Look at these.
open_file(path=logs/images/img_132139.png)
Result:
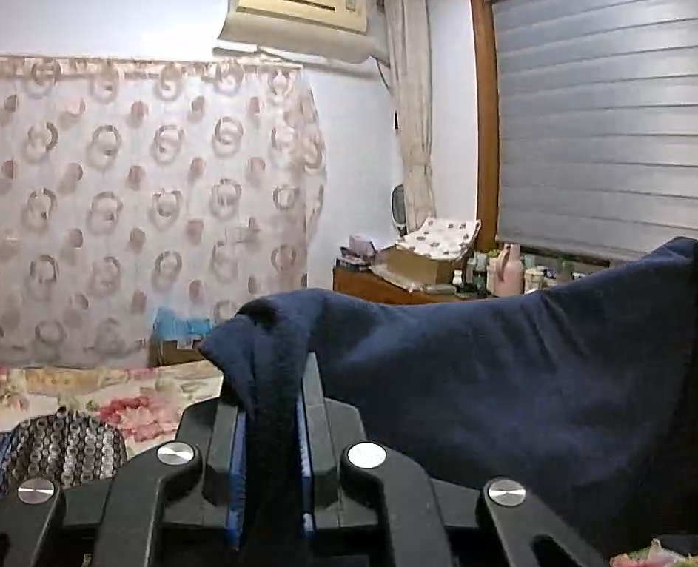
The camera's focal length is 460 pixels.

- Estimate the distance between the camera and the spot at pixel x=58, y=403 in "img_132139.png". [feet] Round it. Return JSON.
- {"result_ft": 4}
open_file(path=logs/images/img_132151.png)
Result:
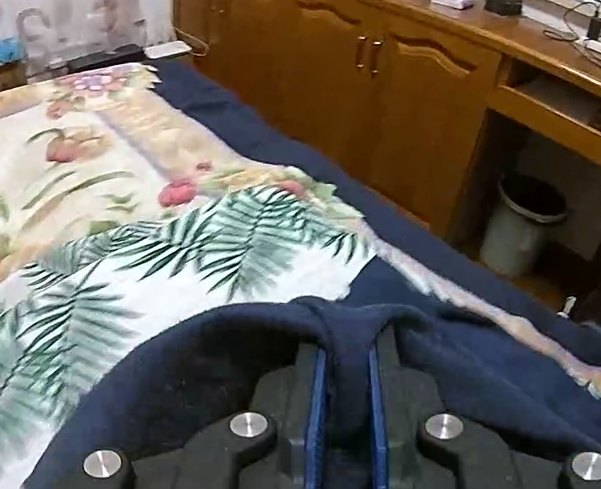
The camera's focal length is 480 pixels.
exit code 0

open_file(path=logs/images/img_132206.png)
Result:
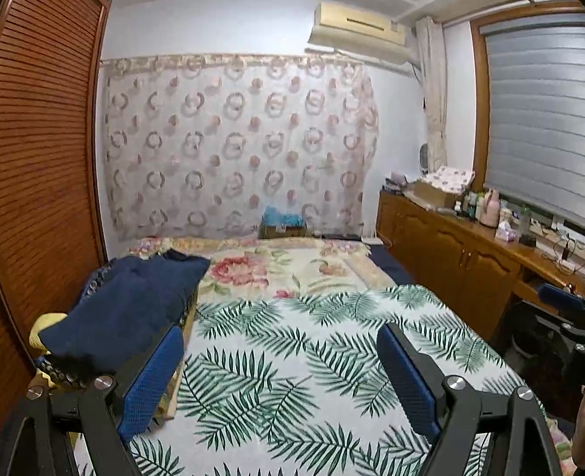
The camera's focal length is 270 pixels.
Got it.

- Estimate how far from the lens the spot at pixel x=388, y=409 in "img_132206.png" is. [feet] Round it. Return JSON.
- {"result_ft": 1}
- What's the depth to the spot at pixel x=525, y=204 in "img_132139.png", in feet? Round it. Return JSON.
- {"result_ft": 7}
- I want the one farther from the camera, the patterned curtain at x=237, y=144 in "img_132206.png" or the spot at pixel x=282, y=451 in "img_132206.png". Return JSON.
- {"result": "patterned curtain at x=237, y=144 in \"img_132206.png\""}
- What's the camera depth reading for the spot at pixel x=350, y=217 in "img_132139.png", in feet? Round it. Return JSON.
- {"result_ft": 8}
